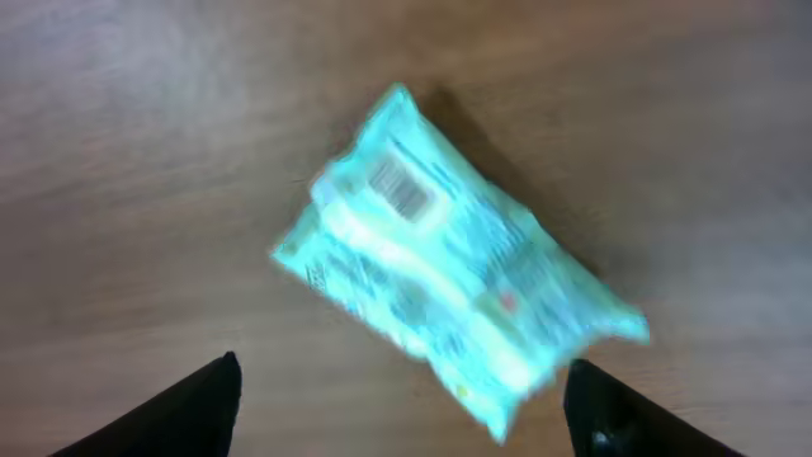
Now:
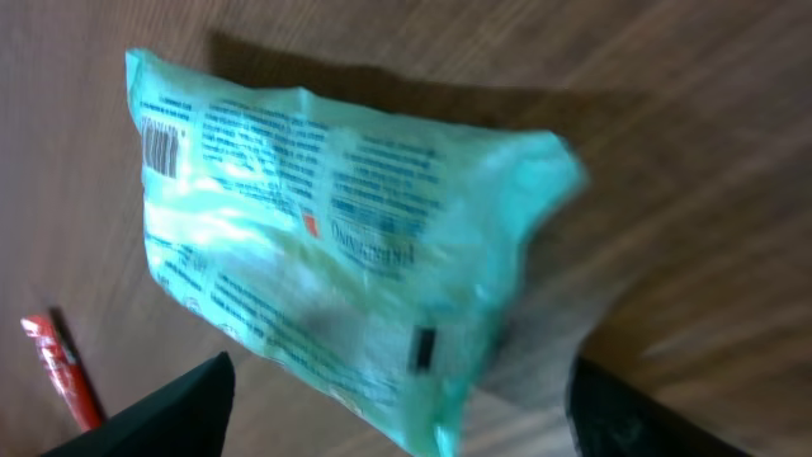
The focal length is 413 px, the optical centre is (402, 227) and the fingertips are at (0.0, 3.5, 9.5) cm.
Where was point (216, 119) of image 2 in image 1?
[479, 212]
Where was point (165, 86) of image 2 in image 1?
[438, 156]
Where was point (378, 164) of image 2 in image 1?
[574, 298]
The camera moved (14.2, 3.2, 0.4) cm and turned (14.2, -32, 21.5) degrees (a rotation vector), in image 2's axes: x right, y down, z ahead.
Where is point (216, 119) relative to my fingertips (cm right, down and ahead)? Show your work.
Match in image 1: (479, 212)
Lens distortion: small
With the camera's turn undone = (479, 212) rotated by (-14.2, 32, -21.5) degrees = (785, 237)
Disparity in x = 785 - 216 = 569 px
Pixels from centre = 785 - 402 = 383 px
Depth = (focal length * move right - pixels from centre * move ahead) / disparity = (413 * 14.2 - 383 * 0.4) / 569 = (5864.6 - 153.2) / 569 = 5711.4 / 569 = 10.0 cm
Right of the camera = (x - centre x) * depth / focal length = (216 - 402) * 10.0 / 413 = -4.5 cm
Down from the camera = (y - centre y) * depth / focal length = (119 - 227) * 10.0 / 413 = -2.6 cm
From the fingertips = (right, down, depth) - fingertips = (-4.5, -2.6, 10.0) - (0.0, 3.5, 9.5) = (-4.5, -6.1, 0.5) cm
Between the fingers? no
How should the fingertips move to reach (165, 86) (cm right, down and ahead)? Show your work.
Match in image 1: (438, 156)
Lens distortion: small
With the camera's turn undone = (438, 156) rotated by (-14.2, 32, -21.5) degrees = (687, 195)
Disparity in x = 687 - 165 = 522 px
Pixels from centre = 687 - 402 = 285 px
Depth = (focal length * move right - pixels from centre * move ahead) / disparity = (413 * 14.2 - 285 * 0.4) / 522 = (5864.6 - 114) / 522 = 5750.6 / 522 = 11.0 cm
Right of the camera = (x - centre x) * depth / focal length = (165 - 402) * 11.0 / 413 = -6.3 cm
Down from the camera = (y - centre y) * depth / focal length = (86 - 227) * 11.0 / 413 = -3.8 cm
From the fingertips = (right, down, depth) - fingertips = (-6.3, -3.8, 11.0) - (0.0, 3.5, 9.5) = (-6.3, -7.3, 1.5) cm
Between the fingers? no
